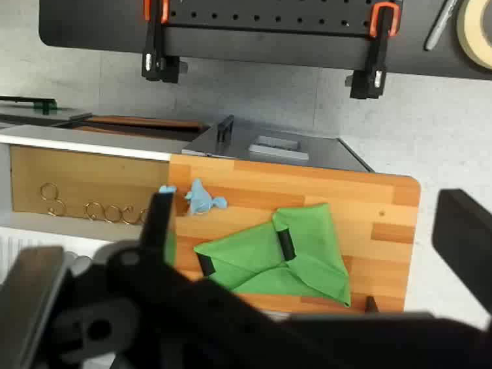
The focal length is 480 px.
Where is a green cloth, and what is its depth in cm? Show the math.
Position in the image: (310, 251)
Endpoints: (201, 269), (340, 254)
Size in the image = sqrt((340 - 201)**2 + (269 - 254)**2) = 140 px
True size ~ 23.4 cm
Distance = focal length * true size / size in the image = 480 * 23.4 / 140 = 80.2 cm
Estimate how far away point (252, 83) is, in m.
1.38
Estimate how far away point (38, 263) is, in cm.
10.8
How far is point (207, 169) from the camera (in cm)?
79.2
